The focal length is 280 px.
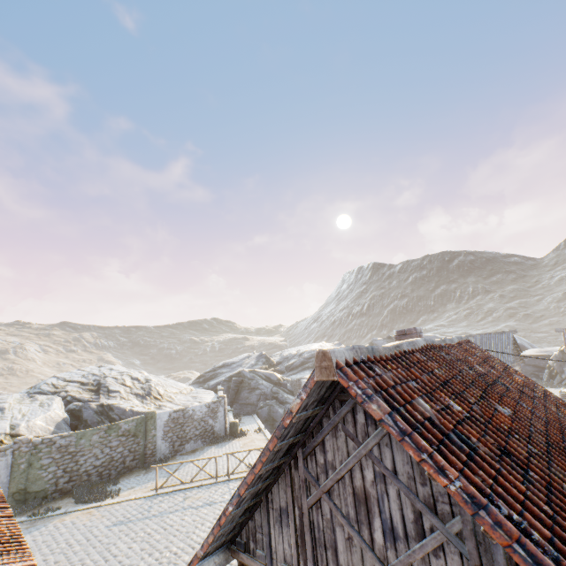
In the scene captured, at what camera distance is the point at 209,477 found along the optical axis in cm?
1467

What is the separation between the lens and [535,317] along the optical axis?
70.4 metres

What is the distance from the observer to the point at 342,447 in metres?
3.56

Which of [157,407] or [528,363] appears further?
[528,363]

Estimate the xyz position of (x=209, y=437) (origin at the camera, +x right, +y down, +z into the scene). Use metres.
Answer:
(-5.62, 11.74, 21.53)

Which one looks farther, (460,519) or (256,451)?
(256,451)

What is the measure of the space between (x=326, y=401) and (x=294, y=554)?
213cm

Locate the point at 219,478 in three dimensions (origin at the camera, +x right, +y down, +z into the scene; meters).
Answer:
(-3.31, 10.26, 14.83)

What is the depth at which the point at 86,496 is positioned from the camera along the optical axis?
559 inches

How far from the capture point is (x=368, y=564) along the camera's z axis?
3195 millimetres

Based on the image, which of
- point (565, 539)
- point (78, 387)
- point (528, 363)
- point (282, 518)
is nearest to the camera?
point (565, 539)

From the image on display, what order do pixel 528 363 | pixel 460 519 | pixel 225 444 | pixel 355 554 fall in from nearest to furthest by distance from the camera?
pixel 460 519 < pixel 355 554 < pixel 225 444 < pixel 528 363

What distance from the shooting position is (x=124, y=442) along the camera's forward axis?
17391mm

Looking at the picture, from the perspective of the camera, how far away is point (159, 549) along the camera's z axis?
31.8 ft

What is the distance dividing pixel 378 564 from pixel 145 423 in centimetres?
1932

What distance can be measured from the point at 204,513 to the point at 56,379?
20899mm

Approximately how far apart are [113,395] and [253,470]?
2550 centimetres

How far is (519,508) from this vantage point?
2.25 m

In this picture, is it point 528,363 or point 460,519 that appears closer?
point 460,519

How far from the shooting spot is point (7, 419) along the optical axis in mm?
15805

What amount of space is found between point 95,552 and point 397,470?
12.7m

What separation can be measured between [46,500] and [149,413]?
5866 mm

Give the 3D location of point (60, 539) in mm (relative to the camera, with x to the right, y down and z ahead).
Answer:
(-8578, 9874, 10914)
